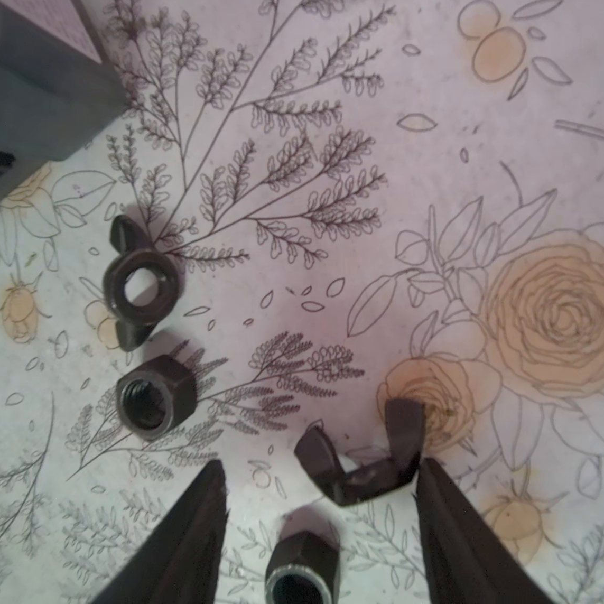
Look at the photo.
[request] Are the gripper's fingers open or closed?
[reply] Open
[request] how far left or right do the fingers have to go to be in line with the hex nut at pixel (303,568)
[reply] The lateral offset of the hex nut at pixel (303,568) from the gripper fingertips is 0.4 centimetres left.
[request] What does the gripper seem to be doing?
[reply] Picking up a wing nut
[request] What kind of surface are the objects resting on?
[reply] A floral-patterned surface
